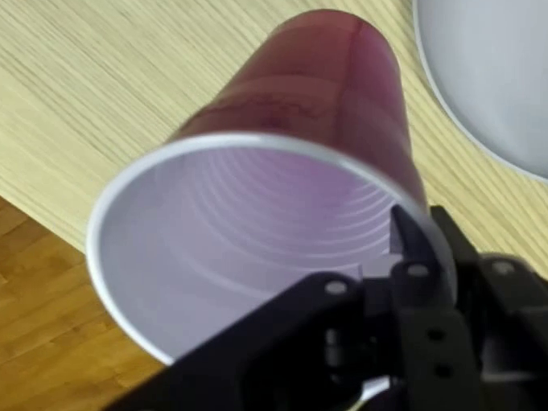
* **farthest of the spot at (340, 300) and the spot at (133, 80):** The spot at (133, 80)
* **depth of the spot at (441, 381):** 8.4 cm
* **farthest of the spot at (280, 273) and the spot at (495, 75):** The spot at (495, 75)
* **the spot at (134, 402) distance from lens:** 9.1 cm
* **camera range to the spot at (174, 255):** 17.8 cm
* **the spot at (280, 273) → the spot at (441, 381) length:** 11.6 cm
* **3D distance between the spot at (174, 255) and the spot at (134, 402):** 8.9 cm
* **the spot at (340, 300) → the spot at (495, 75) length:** 25.0 cm
